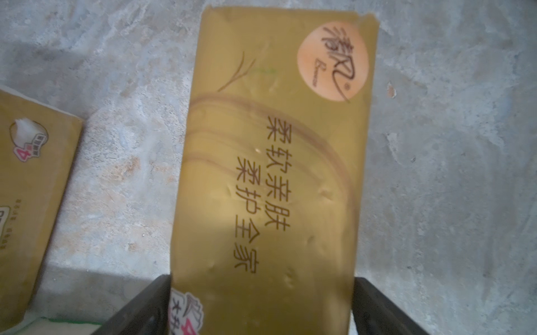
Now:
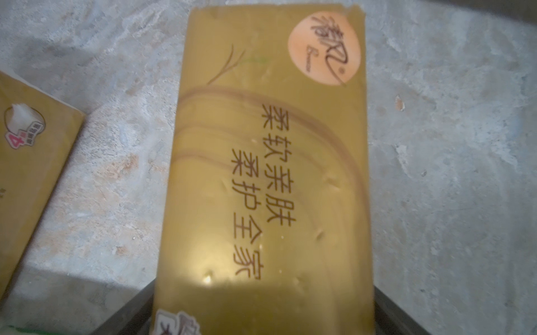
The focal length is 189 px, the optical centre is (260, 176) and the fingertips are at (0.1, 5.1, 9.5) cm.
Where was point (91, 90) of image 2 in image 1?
[86, 94]
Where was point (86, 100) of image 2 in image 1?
[82, 104]
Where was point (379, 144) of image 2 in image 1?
[371, 133]
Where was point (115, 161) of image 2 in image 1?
[118, 164]
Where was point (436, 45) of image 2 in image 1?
[429, 26]
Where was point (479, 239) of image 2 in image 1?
[462, 219]
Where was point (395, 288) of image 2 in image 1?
[384, 266]
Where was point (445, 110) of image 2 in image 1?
[436, 95]
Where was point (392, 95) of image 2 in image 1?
[384, 82]
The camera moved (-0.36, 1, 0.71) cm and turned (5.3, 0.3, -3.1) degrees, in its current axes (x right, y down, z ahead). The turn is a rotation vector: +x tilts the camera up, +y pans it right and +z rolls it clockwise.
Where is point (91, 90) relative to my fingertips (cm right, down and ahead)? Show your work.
In image 1: (86, 94)
Lens distortion: small
Without the rotation = (86, 94) rotated by (-5.3, -0.3, 3.1) degrees = (95, 105)
Parallax in y = 105 - 90 = 15 px
Pixels from centre = 105 - 176 = -71 px
Depth = (focal length * move down - pixels from centre * move ahead) / parallax = (189 * 1 - (-71) * 0.71) / 15 = (189 - (-50.41)) / 15 = 239.41 / 15 = 16.0 cm
Right of the camera ≈ -14.3 cm
Down from the camera ≈ -6.8 cm
From the fingertips = (right, down, depth) - fingertips = (-14.3, -6.8, 16.0) - (0.1, 5.1, 9.5) = (-14.4, -11.9, 6.5) cm
Would closing now pinch that exact spot? no
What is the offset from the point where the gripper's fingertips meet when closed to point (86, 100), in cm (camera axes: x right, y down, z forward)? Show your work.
In image 1: (82, 104)
Lens distortion: small
Without the rotation = (82, 104) rotated by (-5.3, -0.3, 3.1) degrees = (90, 114)
Parallax in y = 114 - 100 = 14 px
Pixels from centre = 114 - 176 = -62 px
Depth = (focal length * move down - pixels from centre * move ahead) / parallax = (189 * 1 - (-62) * 0.71) / 14 = (189 - (-44.02)) / 14 = 233.02 / 14 = 16.6 cm
Right of the camera ≈ -15.3 cm
Down from the camera ≈ -6.3 cm
From the fingertips = (right, down, depth) - fingertips = (-15.3, -6.3, 16.6) - (0.1, 5.1, 9.5) = (-15.4, -11.4, 7.1) cm
Would closing now pinch that exact spot? no
